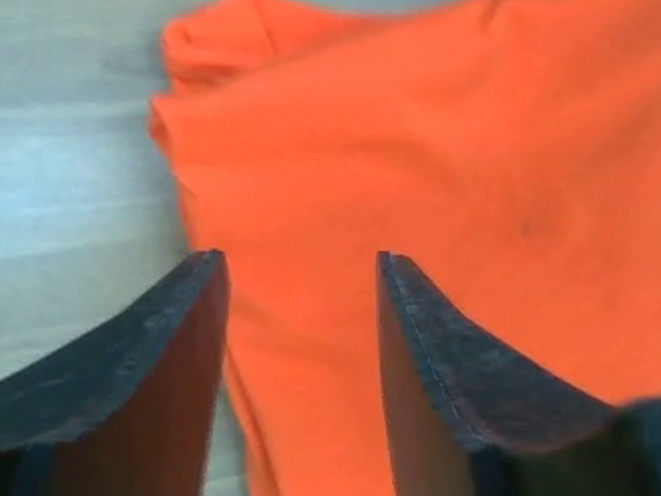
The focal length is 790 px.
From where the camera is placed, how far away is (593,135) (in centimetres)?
30.5

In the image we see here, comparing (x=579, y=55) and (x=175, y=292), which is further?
(x=579, y=55)

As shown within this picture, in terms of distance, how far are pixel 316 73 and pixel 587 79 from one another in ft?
0.357

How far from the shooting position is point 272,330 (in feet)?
0.921

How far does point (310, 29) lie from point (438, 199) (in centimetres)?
8.2

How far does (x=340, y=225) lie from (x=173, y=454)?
0.595ft

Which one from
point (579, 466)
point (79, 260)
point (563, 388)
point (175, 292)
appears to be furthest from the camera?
point (79, 260)

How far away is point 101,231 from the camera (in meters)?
0.290

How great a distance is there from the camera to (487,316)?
11.78 inches

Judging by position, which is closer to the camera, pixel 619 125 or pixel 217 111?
pixel 217 111

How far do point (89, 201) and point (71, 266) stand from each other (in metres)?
0.024

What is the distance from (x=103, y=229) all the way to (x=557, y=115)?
17.7cm

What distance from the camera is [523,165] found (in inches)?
11.73

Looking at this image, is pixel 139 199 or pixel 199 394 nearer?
pixel 199 394

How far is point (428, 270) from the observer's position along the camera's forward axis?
0.961 feet

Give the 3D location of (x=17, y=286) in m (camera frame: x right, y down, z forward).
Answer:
(-0.113, 0.014, 0.285)

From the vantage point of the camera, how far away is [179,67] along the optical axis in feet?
0.914

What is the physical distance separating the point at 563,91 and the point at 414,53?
0.063 m

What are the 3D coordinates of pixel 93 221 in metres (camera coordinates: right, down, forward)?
(-0.087, -0.010, 0.290)

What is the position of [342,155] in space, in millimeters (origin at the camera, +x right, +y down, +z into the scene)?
(4, -33, 277)

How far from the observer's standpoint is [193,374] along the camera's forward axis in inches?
4.70

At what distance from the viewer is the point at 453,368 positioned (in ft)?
0.296

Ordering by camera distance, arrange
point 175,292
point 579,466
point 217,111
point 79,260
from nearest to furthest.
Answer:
point 579,466
point 175,292
point 217,111
point 79,260
